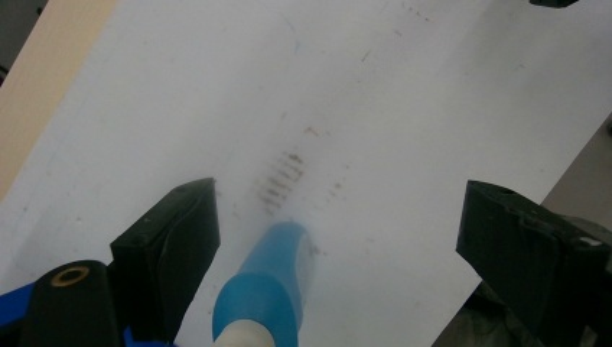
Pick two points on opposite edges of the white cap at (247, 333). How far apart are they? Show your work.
True size: about 2.6 cm
Opposite edges: (221, 333), (269, 333)
Size in pixels = 269 - 221 = 48 px
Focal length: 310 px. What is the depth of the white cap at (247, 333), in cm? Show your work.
Depth = focal length * true size / size in pixels = 310 * 2.6 / 48 = 16.8 cm
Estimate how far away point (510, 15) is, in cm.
31.6
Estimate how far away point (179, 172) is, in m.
0.354
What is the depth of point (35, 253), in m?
0.374
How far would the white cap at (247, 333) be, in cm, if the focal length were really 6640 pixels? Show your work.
Depth = focal length * true size / size in pixels = 6640 * 2.6 / 48 = 359.7 cm
